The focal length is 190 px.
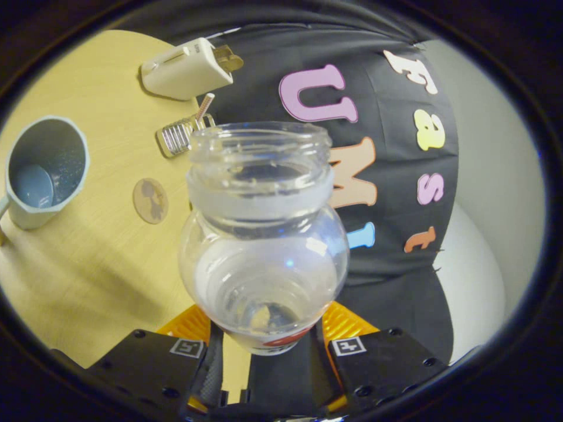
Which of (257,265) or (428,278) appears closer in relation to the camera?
(257,265)

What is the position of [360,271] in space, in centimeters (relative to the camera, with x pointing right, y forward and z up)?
(46.9, 101.5, -39.8)

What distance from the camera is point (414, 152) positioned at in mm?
743

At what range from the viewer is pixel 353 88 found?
62.7cm

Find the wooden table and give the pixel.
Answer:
(89, 269)

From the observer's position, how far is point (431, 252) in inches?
40.25

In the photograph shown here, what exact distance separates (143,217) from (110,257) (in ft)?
0.33

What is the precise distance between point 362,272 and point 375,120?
93.9 cm

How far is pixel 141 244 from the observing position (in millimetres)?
234

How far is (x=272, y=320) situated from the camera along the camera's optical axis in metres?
0.06

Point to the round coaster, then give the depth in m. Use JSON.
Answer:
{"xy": [151, 201], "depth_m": 0.276}

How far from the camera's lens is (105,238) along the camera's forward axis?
0.555 feet

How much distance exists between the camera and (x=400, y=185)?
2.689ft

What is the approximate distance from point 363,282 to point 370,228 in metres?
0.42

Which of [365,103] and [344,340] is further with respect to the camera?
[365,103]

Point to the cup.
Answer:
(43, 171)

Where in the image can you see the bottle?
[263,234]

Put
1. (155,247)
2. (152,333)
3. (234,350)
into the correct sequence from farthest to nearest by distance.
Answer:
(234,350)
(155,247)
(152,333)

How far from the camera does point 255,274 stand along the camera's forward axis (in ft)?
0.21

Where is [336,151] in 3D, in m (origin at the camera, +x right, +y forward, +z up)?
(0.236, 0.756, 0.288)

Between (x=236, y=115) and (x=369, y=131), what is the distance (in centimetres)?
56.9
